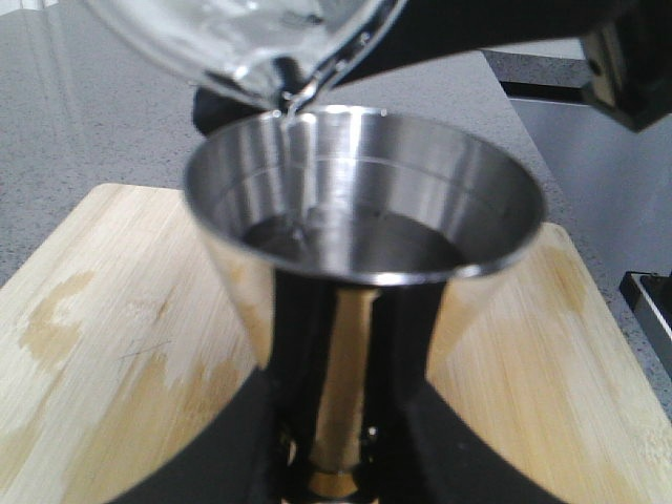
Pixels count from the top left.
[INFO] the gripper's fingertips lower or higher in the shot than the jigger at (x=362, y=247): lower
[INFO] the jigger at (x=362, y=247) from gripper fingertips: 0.04 meters
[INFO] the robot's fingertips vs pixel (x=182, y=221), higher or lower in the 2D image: lower
